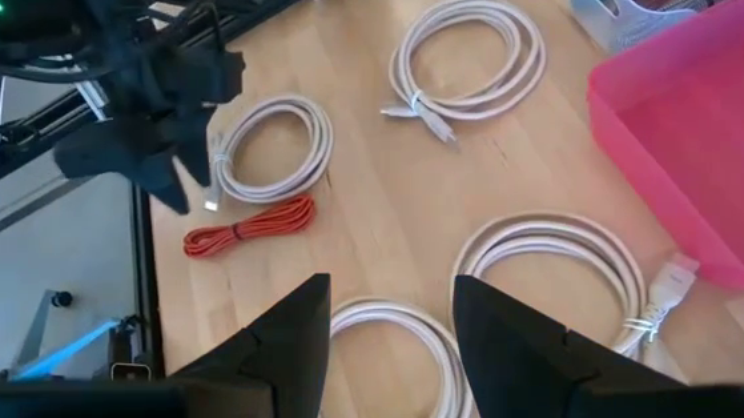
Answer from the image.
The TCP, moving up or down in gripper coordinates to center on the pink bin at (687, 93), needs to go 2.7 centimetres up.
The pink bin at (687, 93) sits 38.7 centimetres from the gripper's fingertips.
